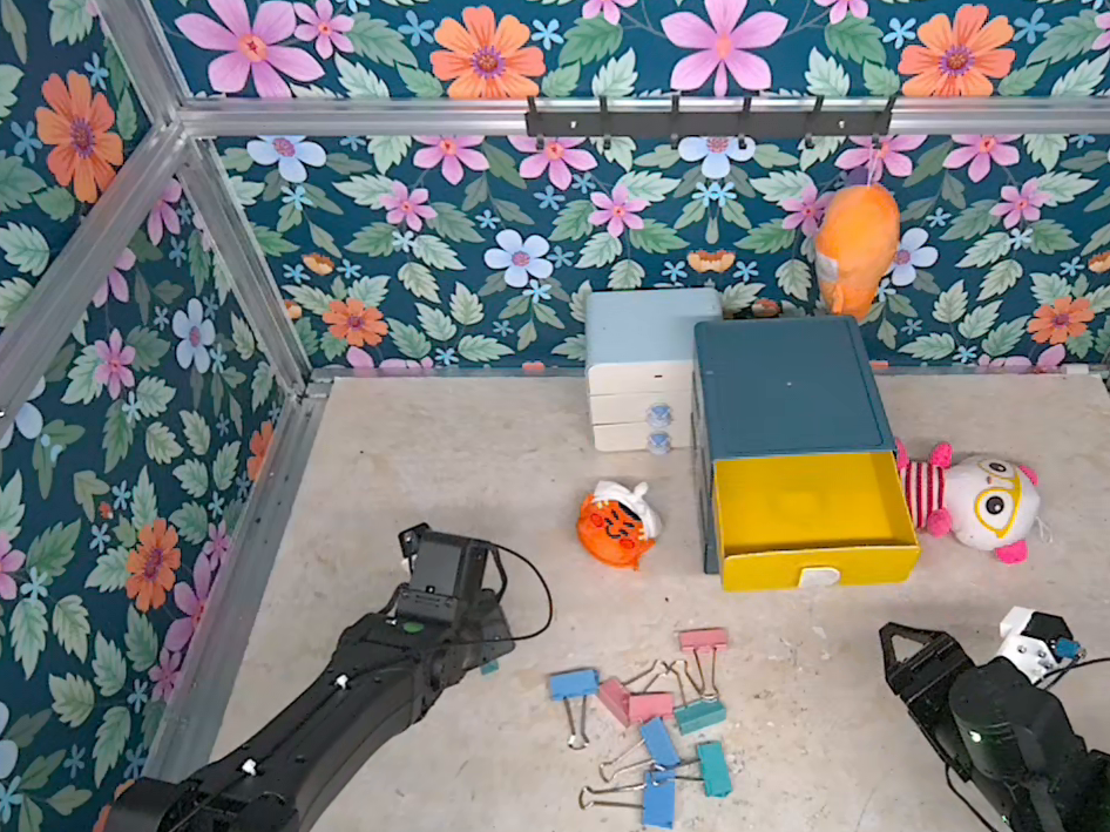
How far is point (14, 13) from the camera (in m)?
0.747
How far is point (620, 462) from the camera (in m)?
1.126
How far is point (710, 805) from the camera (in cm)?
85.1
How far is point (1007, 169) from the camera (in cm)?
102.9
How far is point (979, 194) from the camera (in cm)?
104.7
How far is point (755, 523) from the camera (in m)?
0.891
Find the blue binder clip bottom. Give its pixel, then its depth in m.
(660, 789), 0.845 m
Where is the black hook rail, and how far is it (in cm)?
(817, 120), 94.1 cm
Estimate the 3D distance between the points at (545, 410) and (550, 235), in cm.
23.8
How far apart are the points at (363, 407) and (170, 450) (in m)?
0.265
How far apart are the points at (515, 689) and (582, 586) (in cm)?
14.3
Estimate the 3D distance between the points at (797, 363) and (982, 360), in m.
0.462
